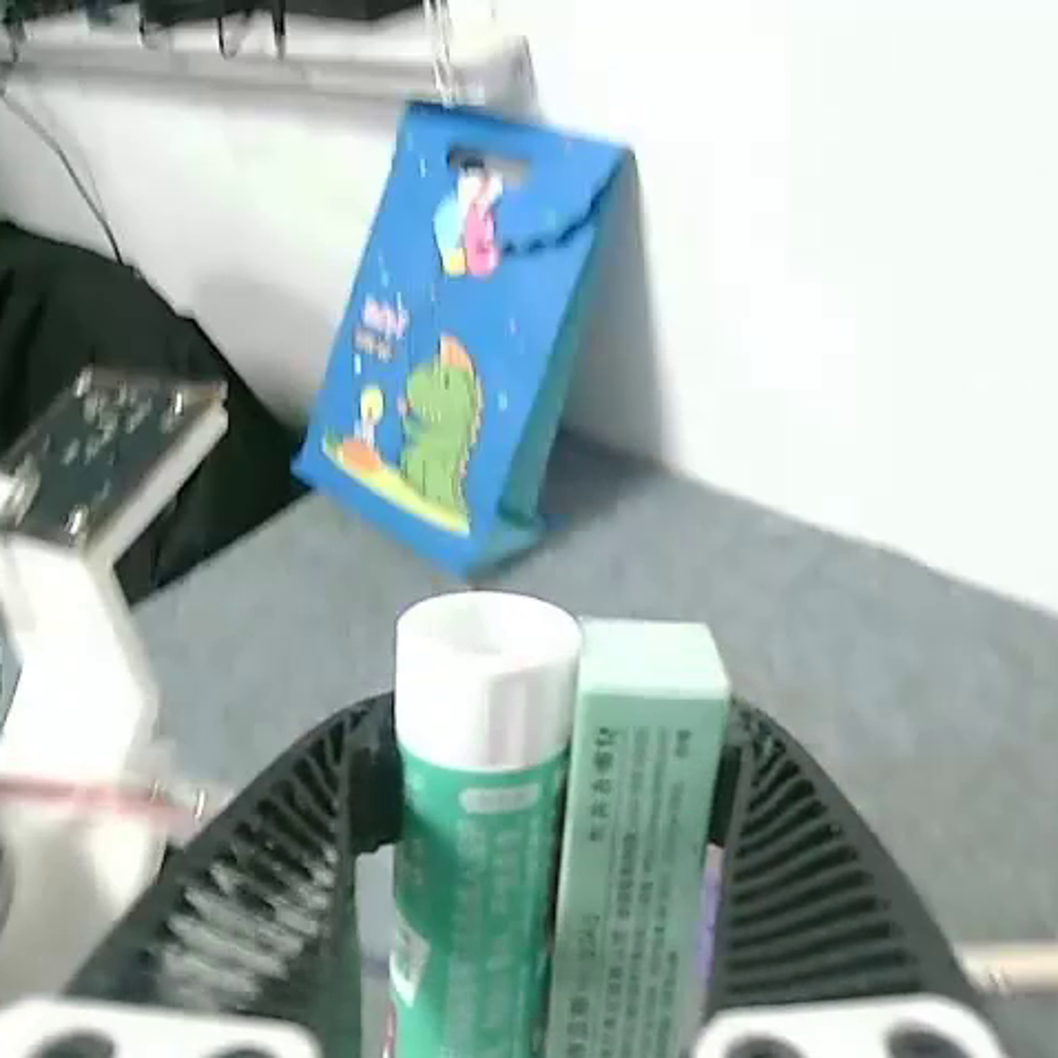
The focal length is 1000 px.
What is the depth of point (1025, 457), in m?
0.50
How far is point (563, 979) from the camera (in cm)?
12.8
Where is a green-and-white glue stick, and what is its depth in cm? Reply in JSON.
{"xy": [476, 853], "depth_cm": 11.8}
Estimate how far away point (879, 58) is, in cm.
44.4
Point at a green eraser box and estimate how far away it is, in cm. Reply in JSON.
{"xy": [631, 831], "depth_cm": 12.2}
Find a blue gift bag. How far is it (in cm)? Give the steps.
Position in the image: (463, 333)
Edges: (405, 542), (516, 120)
Span in pixels = √((516 - 405)² + (542 - 120)²) = 436 px
Real span ≈ 27.0 cm
Depth = focal length · real span / span in pixels = 1000 · 27.0 / 436 = 61.9 cm
